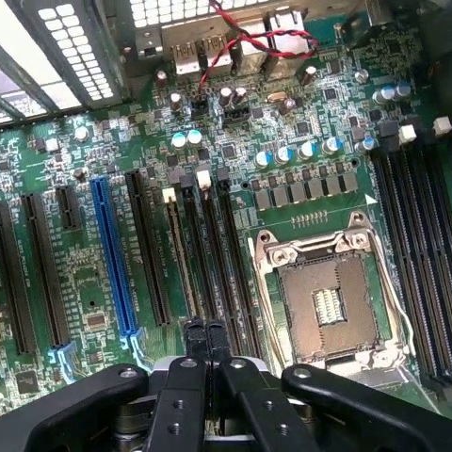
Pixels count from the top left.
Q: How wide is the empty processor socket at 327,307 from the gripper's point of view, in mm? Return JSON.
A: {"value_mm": 47}
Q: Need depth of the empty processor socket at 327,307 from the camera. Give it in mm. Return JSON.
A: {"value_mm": 214}
